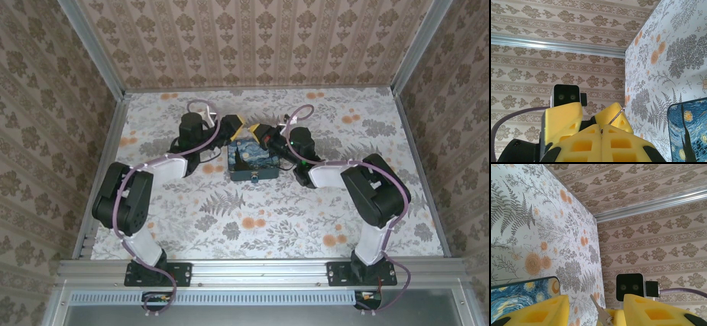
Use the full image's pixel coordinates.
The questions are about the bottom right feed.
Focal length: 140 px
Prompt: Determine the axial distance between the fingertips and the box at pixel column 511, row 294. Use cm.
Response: 4.2 cm.

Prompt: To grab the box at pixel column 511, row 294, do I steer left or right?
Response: Left.

